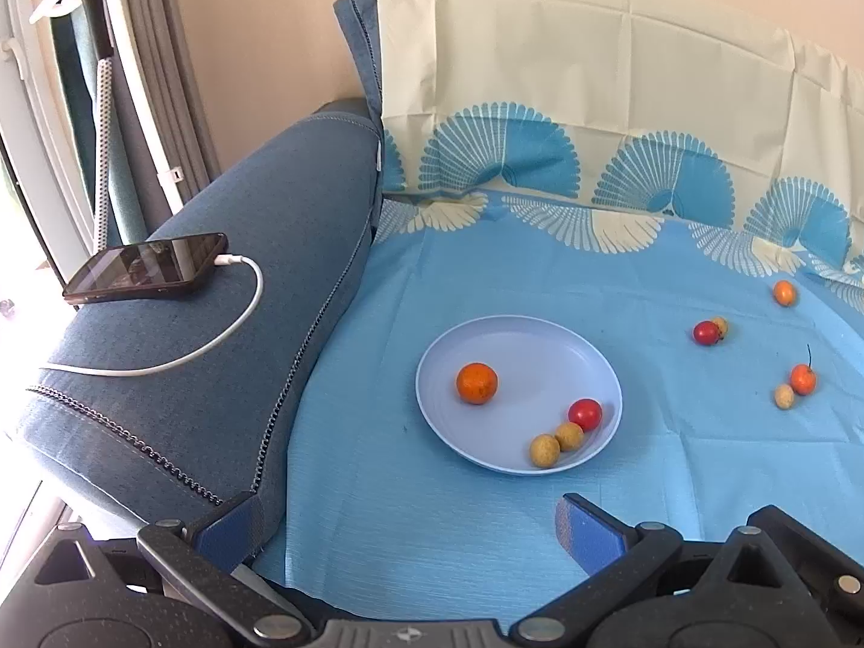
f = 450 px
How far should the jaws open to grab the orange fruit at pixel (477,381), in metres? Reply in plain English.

0.039 meters wide.

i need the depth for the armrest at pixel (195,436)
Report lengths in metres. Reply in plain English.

The armrest at pixel (195,436) sits about 0.282 meters away.

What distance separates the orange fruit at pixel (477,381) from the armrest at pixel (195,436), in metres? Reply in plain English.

About 0.246 meters apart.

